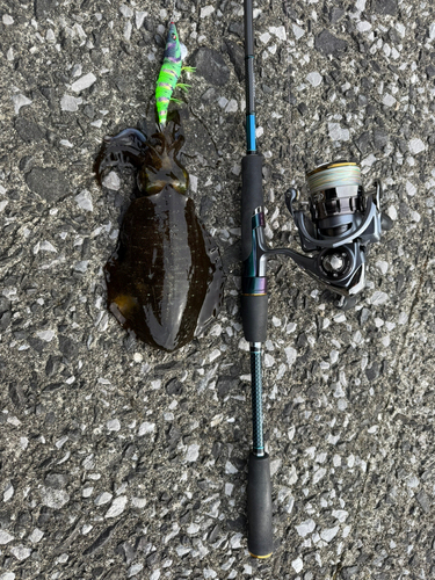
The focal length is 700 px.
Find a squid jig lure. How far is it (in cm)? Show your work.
Position in the image: (171, 74)
Opposite edges: (161, 128), (174, 23)
Apparent span = sqrt((174 - 161)^2 + (128 - 23)^2) = 106 px
True span ≈ 10.2 cm
Depth = focal length * true span / apparent span = 700 * 10.2 / 106 = 67.4 cm
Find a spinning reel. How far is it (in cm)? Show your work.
Position in the image: (328, 230)
Opposite edges: (252, 294), (377, 180)
Apparent span = sqrt((377 - 252)^2 + (294 - 180)^2) = 169 px
True span ≈ 15.6 cm
Depth = focal length * true span / apparent span = 700 * 15.6 / 169 = 64.6 cm
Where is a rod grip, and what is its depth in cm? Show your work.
Position in the image: (249, 197)
Opposite edges: (244, 260), (254, 154)
Apparent span = sqrt((254 - 244)^2 + (260 - 154)^2) = 106 px
True span ≈ 10.3 cm
Depth = focal length * true span / apparent span = 700 * 10.3 / 106 = 68.0 cm
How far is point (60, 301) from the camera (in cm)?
67.5
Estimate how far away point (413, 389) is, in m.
0.762
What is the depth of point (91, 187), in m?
0.681
